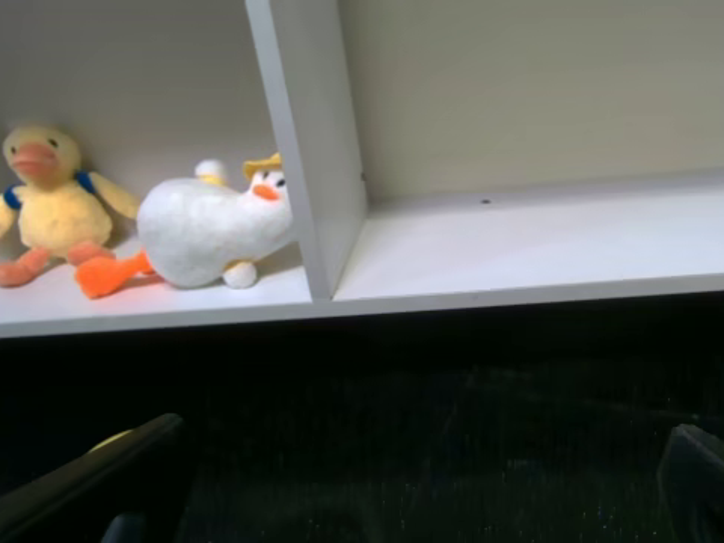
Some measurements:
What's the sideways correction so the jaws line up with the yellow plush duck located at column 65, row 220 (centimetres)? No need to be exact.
30 centimetres left

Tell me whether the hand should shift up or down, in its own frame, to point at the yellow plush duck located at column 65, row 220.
down

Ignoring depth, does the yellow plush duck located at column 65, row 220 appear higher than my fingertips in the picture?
yes

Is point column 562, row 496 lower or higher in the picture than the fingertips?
lower

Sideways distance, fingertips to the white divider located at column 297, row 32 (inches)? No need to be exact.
3 inches left

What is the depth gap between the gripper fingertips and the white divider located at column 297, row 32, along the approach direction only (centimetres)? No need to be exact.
25 centimetres

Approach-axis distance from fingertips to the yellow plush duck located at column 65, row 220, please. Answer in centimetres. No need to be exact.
29 centimetres

